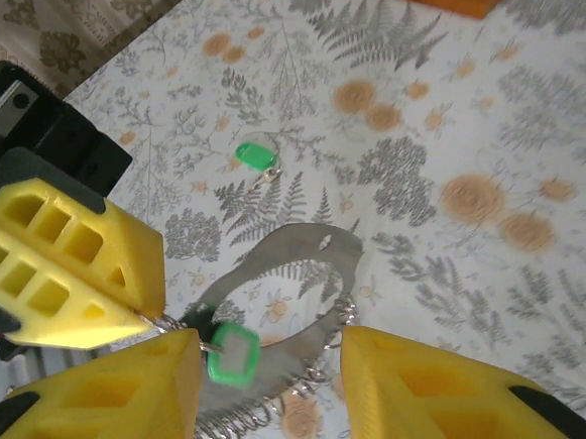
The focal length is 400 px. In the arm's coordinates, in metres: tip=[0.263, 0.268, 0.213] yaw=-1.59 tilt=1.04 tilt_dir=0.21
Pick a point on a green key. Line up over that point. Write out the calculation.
Green key: at (255, 155)
Where the gripper would land: (381, 402)
Gap right in the picture ~ -0.084 m
Gap up in the picture ~ 0.217 m
Picture right, in the arm's axes = (cos(yaw), sin(yaw)) = (cos(-1.59), sin(-1.59)) = (-0.019, -1.000)
Picture up, in the arm's axes = (-sin(yaw), cos(yaw)) = (1.000, -0.019)
Move = gap right * picture right + gap up * picture up = -0.084 * (-0.019, -1.000) + 0.217 * (1.000, -0.019) = (0.219, 0.080) m
Target = tip + move = (0.263, 0.268) + (0.219, 0.080) = (0.482, 0.348) m
Length of the move = sqrt(0.219**2 + 0.080**2) = 0.233 m
Lined up before the move (within 0.02 m)? 0.233 >= 0.02, so no
